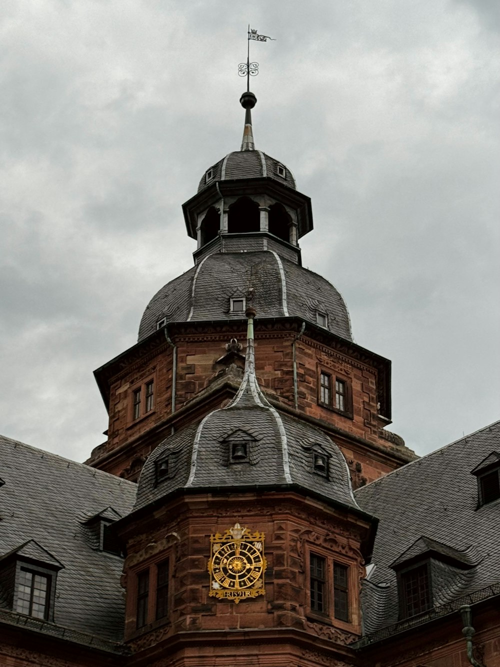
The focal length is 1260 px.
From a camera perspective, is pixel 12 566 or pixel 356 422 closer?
pixel 12 566

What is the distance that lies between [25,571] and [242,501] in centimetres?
507

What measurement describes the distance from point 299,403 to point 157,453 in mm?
10331

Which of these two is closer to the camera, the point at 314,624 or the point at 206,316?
the point at 314,624

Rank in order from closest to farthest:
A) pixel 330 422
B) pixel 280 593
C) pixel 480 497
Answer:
pixel 280 593, pixel 480 497, pixel 330 422

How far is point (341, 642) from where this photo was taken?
26.9m

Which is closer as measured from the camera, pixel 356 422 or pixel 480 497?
pixel 480 497

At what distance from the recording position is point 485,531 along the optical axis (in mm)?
29516

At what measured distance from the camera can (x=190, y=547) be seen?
27062 mm

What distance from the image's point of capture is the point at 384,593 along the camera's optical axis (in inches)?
1167

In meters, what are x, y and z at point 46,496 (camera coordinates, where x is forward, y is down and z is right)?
(33.41, 4.31, -5.40)

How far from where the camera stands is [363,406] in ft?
137

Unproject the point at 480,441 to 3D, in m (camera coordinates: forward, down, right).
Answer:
(34.75, 2.98, 6.36)

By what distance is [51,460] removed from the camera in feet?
117

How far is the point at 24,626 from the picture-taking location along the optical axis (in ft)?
86.4

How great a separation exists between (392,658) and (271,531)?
3.72 meters

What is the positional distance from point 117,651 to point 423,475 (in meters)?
11.4

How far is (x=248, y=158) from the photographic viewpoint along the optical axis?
48938mm

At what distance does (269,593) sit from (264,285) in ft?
58.0

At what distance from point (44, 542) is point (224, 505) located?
5739 millimetres

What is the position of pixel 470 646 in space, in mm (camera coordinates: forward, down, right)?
(24984, 6215, 4374)

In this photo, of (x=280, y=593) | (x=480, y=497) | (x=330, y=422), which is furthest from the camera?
(x=330, y=422)

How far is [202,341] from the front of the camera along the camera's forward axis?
4094 centimetres
